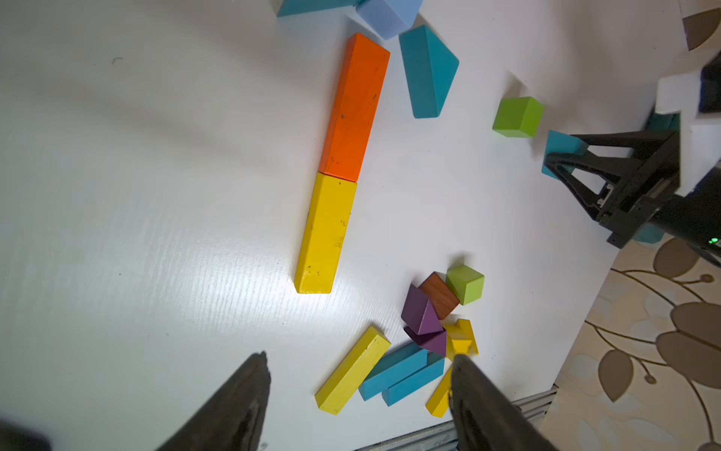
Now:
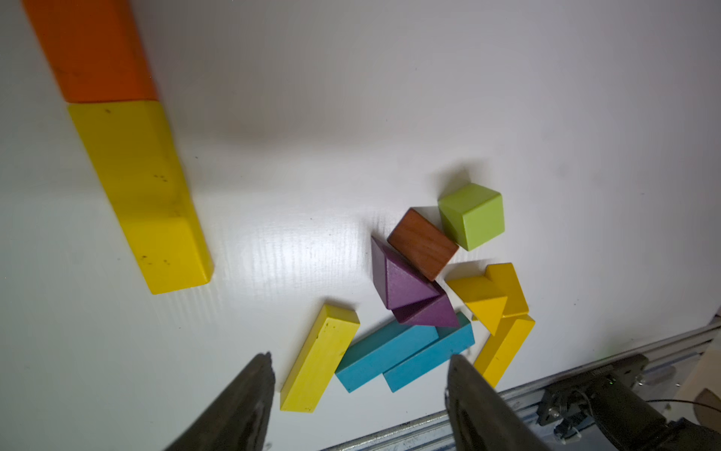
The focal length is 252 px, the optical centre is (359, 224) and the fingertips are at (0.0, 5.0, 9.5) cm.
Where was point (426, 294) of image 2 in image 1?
[437, 329]
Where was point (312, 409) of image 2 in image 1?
[338, 411]
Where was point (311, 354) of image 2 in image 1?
[358, 361]
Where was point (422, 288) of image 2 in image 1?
[437, 324]
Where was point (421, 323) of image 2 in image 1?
[429, 348]
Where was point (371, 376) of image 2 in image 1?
[381, 388]
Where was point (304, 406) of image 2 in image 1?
[335, 407]
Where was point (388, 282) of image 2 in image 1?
[423, 315]
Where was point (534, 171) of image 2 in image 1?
[492, 266]
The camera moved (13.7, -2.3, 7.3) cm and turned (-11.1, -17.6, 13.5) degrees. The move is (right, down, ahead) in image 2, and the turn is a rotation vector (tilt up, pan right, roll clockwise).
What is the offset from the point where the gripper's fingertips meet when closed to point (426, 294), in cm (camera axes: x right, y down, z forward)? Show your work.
Same point in image 1: (437, 329)
Lens distortion: small
Without the rotation = (437, 329) rotated by (11.1, 17.6, -13.5) degrees = (547, 256)
Parallax in x = 547 − 426 = 121 px
Pixels from centre = 547 − 359 = 188 px
Depth = (focal length × move right − pixels from centre × move ahead) ÷ parallax = (252 × 13.7 − 188 × 7.3) ÷ 121 = (3452.4 − 1372.4) ÷ 121 = 2080 ÷ 121 = 17.2 cm
Right of the camera ≈ 4.6 cm
Down from the camera ≈ 4.5 cm
From the fingertips = (right, down, depth) − fingertips = (4.6, 4.5, 17.2) − (0.0, 5.0, 9.5) = (4.6, -0.5, 7.7) cm
If I closed now, would that point be between the fingertips? no
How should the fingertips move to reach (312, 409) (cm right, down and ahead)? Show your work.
Same point in image 1: (338, 411)
Lens distortion: small
Without the rotation = (338, 411) rotated by (11.1, 17.6, -13.5) degrees = (450, 342)
Parallax in x = 450 − 312 = 138 px
Pixels from centre = 450 − 359 = 91 px
Depth = (focal length × move right − pixels from centre × move ahead) ÷ parallax = (252 × 13.7 − 91 × 7.3) ÷ 138 = (3452.4 − 664.3) ÷ 138 = 2788.1 ÷ 138 = 20.2 cm
Right of the camera ≈ -3.8 cm
Down from the camera ≈ 13.8 cm
From the fingertips = (right, down, depth) − fingertips = (-3.8, 13.8, 20.2) − (0.0, 5.0, 9.5) = (-3.8, 8.8, 10.7) cm
If I closed now, would that point be between the fingertips? no
